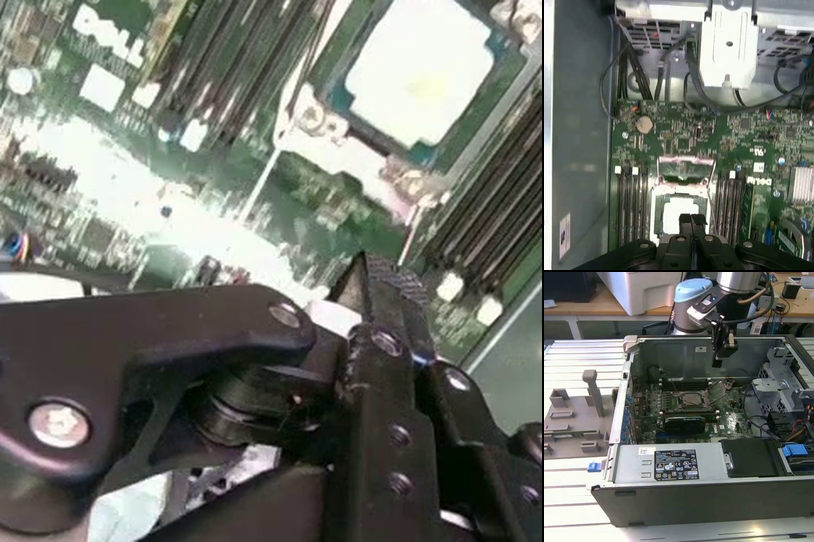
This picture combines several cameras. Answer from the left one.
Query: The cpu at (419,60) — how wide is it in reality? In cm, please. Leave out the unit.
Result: 4.4
